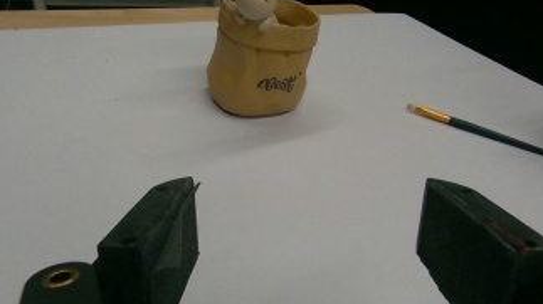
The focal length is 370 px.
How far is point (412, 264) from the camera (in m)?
0.225
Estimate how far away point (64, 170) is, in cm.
22.3
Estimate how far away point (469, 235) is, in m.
0.080
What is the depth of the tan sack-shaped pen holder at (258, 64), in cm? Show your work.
Physical span ≈ 7.4 cm
Edge pixels: (215, 47), (307, 66)
Span in the image = sqrt((307 - 215)^2 + (66 - 47)^2) = 94 px
Distance = focal length * physical span / span in the image = 370 * 7.4 / 94 = 29.1 cm
